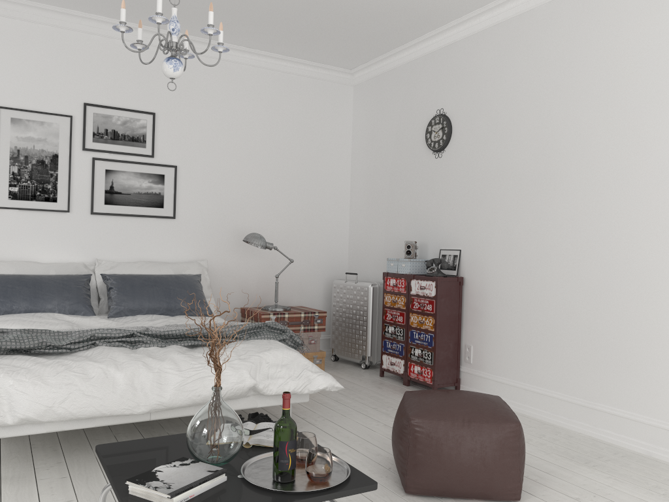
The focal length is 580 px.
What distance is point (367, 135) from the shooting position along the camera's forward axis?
599 centimetres

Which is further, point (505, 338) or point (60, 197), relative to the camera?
point (60, 197)

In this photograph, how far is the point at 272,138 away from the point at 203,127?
0.71 meters

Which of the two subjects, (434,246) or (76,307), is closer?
(76,307)

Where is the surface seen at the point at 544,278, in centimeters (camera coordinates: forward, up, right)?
(400, -19, 145)

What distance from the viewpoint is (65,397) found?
272cm

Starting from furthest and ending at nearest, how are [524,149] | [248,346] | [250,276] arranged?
1. [250,276]
2. [524,149]
3. [248,346]

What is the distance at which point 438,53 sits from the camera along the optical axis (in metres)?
5.04

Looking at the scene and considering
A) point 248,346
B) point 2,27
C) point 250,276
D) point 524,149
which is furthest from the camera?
point 250,276

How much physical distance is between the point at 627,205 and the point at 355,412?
86.7 inches

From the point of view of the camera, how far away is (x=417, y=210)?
523 centimetres

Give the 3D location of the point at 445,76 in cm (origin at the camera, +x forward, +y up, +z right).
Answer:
(496, 150, 95)

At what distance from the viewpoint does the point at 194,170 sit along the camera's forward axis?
540 centimetres

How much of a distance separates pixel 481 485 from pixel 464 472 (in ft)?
0.32

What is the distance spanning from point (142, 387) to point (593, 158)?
9.91 feet

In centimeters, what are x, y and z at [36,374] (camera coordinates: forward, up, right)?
(275, -59, -141)

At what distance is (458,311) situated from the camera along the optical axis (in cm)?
466

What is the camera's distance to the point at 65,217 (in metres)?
4.85

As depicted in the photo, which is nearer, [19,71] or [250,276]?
[19,71]

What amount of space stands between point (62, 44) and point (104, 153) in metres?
0.94

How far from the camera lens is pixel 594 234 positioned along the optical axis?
3677 millimetres

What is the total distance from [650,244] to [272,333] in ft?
7.65

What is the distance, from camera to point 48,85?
4.77 metres
